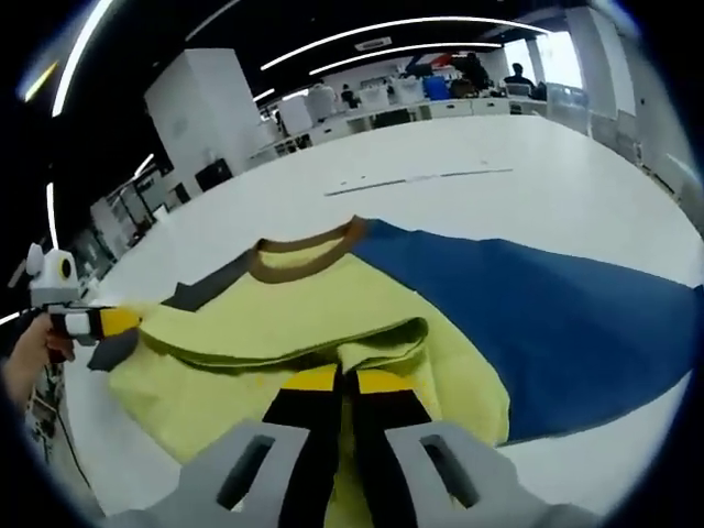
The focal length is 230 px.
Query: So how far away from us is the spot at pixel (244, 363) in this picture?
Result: 14.0 centimetres.
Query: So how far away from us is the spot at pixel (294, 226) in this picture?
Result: 30.5 centimetres.
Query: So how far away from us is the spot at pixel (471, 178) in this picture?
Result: 26.2 centimetres.
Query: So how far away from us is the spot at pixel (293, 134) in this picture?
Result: 205.2 centimetres.
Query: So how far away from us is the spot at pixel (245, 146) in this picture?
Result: 245.4 centimetres.
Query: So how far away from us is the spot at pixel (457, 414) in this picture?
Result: 8.3 centimetres.
